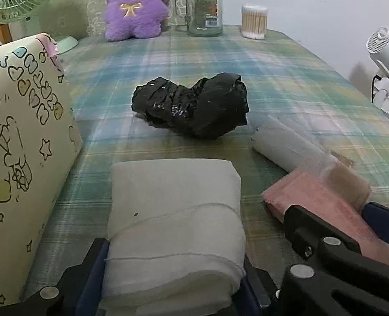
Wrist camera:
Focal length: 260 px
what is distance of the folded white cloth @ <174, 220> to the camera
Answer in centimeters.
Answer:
It's roughly 9.5 cm from the lens.
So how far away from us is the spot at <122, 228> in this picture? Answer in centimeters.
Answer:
I'd estimate 9.8 cm.
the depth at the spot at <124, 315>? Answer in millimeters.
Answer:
83 mm from the camera.
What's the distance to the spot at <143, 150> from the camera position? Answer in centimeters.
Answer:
Roughly 19.1 cm from the viewpoint.
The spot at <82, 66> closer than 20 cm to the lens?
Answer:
No
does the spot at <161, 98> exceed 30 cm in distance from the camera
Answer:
No
